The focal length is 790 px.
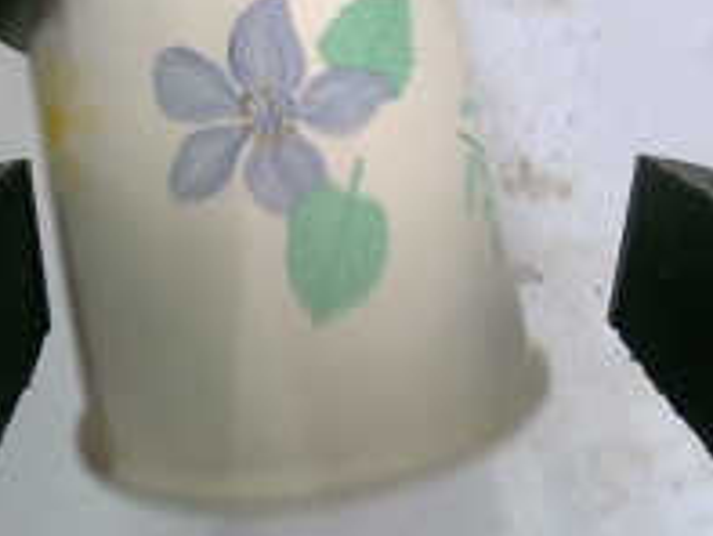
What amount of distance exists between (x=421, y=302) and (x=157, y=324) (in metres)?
0.036

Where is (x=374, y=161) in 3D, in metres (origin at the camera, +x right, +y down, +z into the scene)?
(0.002, -0.014, 0.107)

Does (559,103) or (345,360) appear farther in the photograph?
(559,103)

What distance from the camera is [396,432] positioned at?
107mm

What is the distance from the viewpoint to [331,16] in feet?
0.348

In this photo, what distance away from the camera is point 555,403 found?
0.211 m

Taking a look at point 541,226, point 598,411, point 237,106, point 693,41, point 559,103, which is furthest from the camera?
point 693,41

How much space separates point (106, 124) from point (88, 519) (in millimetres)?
109

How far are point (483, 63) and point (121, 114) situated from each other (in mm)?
172

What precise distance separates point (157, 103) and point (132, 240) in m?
0.019

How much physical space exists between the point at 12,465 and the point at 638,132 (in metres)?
0.204

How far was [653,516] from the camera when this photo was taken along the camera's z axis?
20.4 cm

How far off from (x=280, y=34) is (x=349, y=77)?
0.43 inches

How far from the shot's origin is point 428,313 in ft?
0.359

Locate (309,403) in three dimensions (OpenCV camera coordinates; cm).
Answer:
(-0.6, 1.8, 10.5)

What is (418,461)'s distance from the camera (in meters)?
0.108

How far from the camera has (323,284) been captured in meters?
0.105

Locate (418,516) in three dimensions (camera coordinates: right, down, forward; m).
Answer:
(0.014, 0.059, 0.192)

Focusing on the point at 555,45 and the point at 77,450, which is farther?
the point at 555,45

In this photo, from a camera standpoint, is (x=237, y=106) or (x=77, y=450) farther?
(x=77, y=450)

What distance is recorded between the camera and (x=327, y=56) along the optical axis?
0.106 metres

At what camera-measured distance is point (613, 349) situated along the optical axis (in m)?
0.221

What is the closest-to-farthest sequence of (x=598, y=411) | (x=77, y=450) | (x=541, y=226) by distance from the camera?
(x=77, y=450)
(x=598, y=411)
(x=541, y=226)
